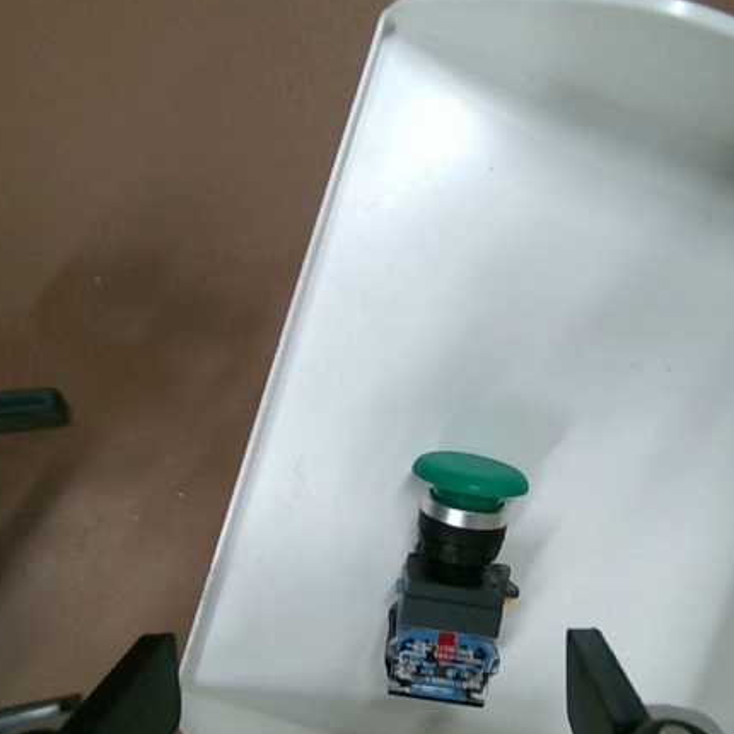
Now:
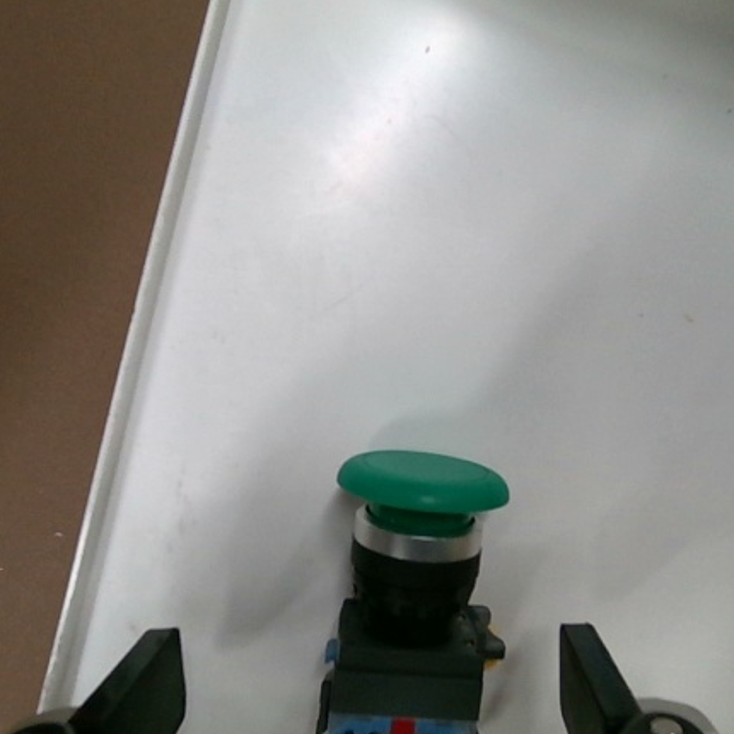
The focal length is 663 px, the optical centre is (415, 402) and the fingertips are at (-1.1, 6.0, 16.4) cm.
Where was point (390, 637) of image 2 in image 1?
[441, 577]
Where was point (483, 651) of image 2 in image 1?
[504, 592]
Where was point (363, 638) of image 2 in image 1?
[423, 577]
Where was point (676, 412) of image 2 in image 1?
[655, 435]
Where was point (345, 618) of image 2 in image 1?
[410, 565]
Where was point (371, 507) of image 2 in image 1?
[434, 489]
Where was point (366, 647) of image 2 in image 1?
[424, 583]
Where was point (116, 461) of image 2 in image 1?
[258, 447]
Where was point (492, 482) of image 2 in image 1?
[518, 478]
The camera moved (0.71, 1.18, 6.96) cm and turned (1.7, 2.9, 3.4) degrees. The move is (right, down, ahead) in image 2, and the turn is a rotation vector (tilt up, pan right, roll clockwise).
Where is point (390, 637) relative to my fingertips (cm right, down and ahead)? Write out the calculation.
In image 1: (441, 577)
Lens distortion: small
Without the rotation = (441, 577) rotated by (-1.7, -2.9, -3.4) degrees = (419, 597)
Shift in y = 597 - 637 = -40 px
Pixels from centre = 597 - 402 = 195 px
Depth = (focal length * move down - pixels from centre * move ahead) / shift = (663 * 1.18 - 195 * 6.96) / (-40) = (782.34 - 1357.2) / (-40) = -574.86 / (-40) = 14.4 cm
Right of the camera = (x - centre x) * depth / focal length = (390 - 415) * 14.4 / 663 = -0.5 cm
Down from the camera = (y - centre y) * depth / focal length = (637 - 402) * 14.4 / 663 = 5.1 cm
Offset = (right, down, depth) - fingertips = (-0.5, 5.1, 14.4) - (-1.1, 6.0, 16.4) = (0.6, -0.9, -2.0) cm
If I closed now, would that point be between the fingertips? maybe
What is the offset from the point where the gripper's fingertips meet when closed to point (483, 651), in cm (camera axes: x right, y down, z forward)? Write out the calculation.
In image 1: (504, 592)
Lens distortion: small
Without the rotation = (504, 592) rotated by (-1.7, -2.9, -3.4) degrees = (482, 608)
Shift in y = 608 - 651 = -43 px
Pixels from centre = 608 - 402 = 206 px
Depth = (focal length * move down - pixels from centre * move ahead) / shift = (663 * 1.18 - 206 * 6.96) / (-43) = (782.34 - 1433.76) / (-43) = -651.42 / (-43) = 15.1 cm
Right of the camera = (x - centre x) * depth / focal length = (483 - 415) * 15.1 / 663 = 1.5 cm
Down from the camera = (y - centre y) * depth / focal length = (651 - 402) * 15.1 / 663 = 5.7 cm
Offset = (right, down, depth) - fingertips = (1.5, 5.7, 15.1) - (-1.1, 6.0, 16.4) = (2.6, -0.3, -1.3) cm
If I closed now, would that point be between the fingertips? maybe
